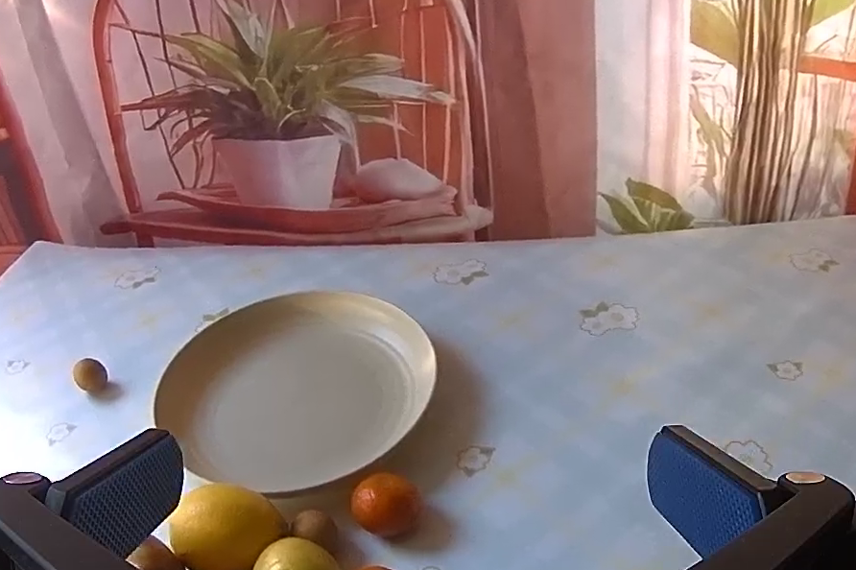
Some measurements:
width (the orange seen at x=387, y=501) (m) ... 0.040
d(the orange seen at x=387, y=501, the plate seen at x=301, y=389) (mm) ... 143
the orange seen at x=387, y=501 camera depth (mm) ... 381
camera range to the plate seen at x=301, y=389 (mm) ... 501
